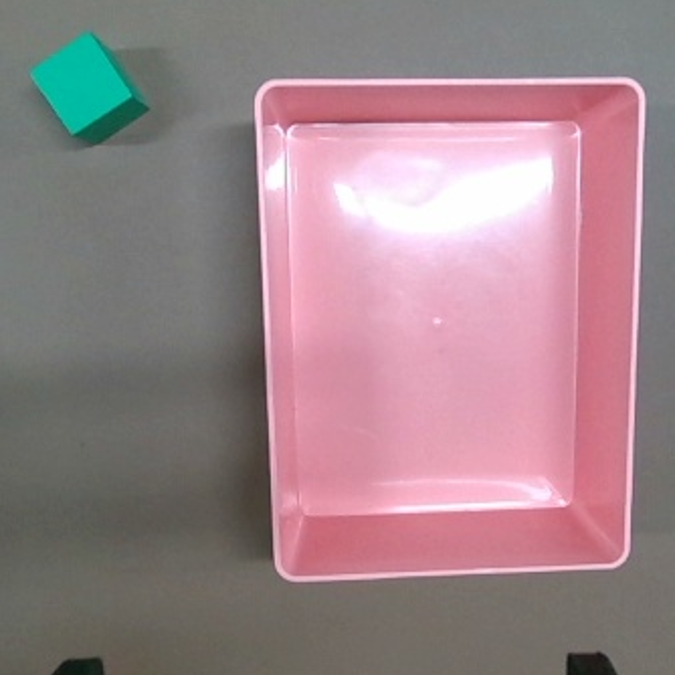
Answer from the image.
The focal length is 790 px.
Was the camera aimed too far right to have the pink plastic tray near column 453, row 221 centred?
No
Moving the pink plastic tray near column 453, row 221 away from the photo's centre by pulling: which side is the puller on, right or left?
Right
